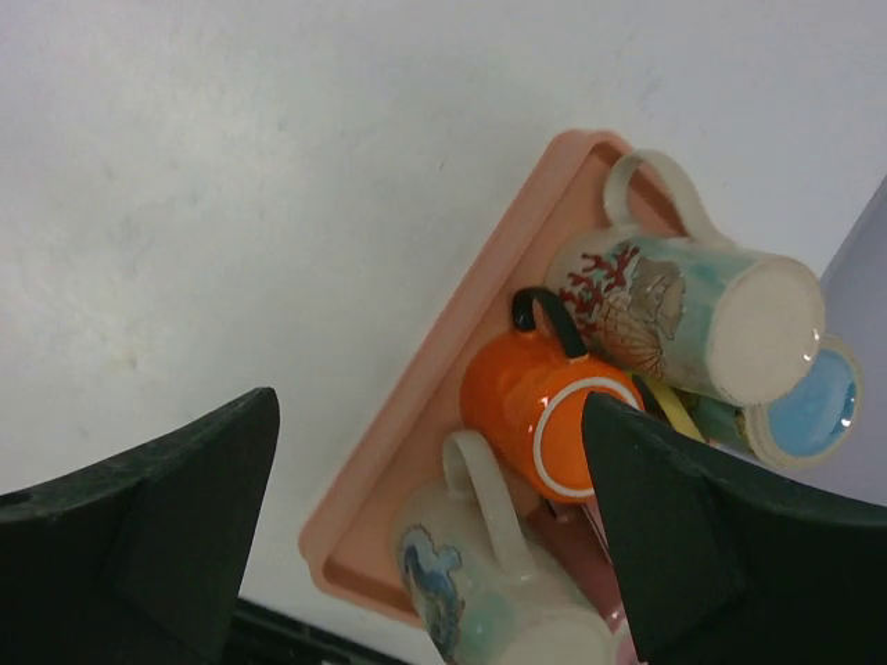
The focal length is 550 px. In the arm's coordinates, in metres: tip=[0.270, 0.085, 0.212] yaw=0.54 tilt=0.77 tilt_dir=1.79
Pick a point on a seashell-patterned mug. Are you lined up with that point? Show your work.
Seashell-patterned mug: pixel (718, 319)
Spot straight below the gripper: (337, 311)
Error right in the image ≈ 0.157 m
Error up in the image ≈ 0.009 m
Image right, in the arm's axes = (cos(yaw), sin(yaw)) = (cos(0.54), sin(0.54)) = (0.858, 0.514)
Image up, in the arm's axes = (-sin(yaw), cos(yaw)) = (-0.514, 0.858)
Move = error right × image right + error up × image up = 0.157 × (0.858, 0.514) + 0.009 × (-0.514, 0.858) = (0.130, 0.088) m
New position = tip + move = (0.270, 0.085) + (0.130, 0.088) = (0.400, 0.173) m
Distance to move = √(0.130² + 0.088²) = 0.157 m
Lined up (within 0.02 m)? 0.157 ≥ 0.02, so no
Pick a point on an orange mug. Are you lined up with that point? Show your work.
Orange mug: pixel (528, 384)
Spot straight below the gripper: (337, 311)
Error right in the image ≈ 0.094 m
Error up in the image ≈ -0.033 m
Image right, in the arm's axes = (cos(yaw), sin(yaw)) = (cos(0.54), sin(0.54)) = (0.858, 0.514)
Image up, in the arm's axes = (-sin(yaw), cos(yaw)) = (-0.514, 0.858)
Move = error right × image right + error up × image up = 0.094 × (0.858, 0.514) + (-0.033) × (-0.514, 0.858) = (0.098, 0.020) m
New position = tip + move = (0.270, 0.085) + (0.098, 0.020) = (0.368, 0.105) m
Distance to move = √(0.098² + 0.020²) = 0.100 m
Lined up (within 0.02 m)? 0.100 ≥ 0.02, so no
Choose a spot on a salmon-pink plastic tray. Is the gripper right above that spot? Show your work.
Salmon-pink plastic tray: pixel (347, 536)
Spot straight below the gripper: (337, 311)
Error right in the image ≈ 0.001 m
Error up in the image ≈ -0.145 m
Image right, in the arm's axes = (cos(yaw), sin(yaw)) = (cos(0.54), sin(0.54)) = (0.858, 0.514)
Image up, in the arm's axes = (-sin(yaw), cos(yaw)) = (-0.514, 0.858)
Move = error right × image right + error up × image up = 0.001 × (0.858, 0.514) + (-0.145) × (-0.514, 0.858) = (0.075, -0.124) m
New position = tip + move = (0.270, 0.085) + (0.075, -0.124) = (0.345, -0.039) m
Distance to move = √(0.075² + (-0.124)²) = 0.145 m
Lined up (within 0.02 m)? 0.145 ≥ 0.02, so no
